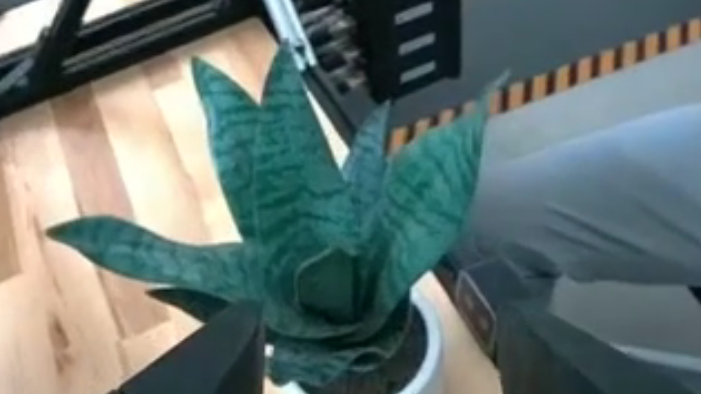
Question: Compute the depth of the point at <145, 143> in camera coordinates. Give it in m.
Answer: 0.655 m.

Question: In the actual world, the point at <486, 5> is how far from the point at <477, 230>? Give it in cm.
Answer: 144.3 cm.

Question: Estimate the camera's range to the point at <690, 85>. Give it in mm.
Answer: 1885 mm.

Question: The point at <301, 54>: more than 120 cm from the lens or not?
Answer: No.

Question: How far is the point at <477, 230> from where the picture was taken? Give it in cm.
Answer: 90.9 cm.

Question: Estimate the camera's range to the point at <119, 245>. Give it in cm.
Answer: 29.0 cm.

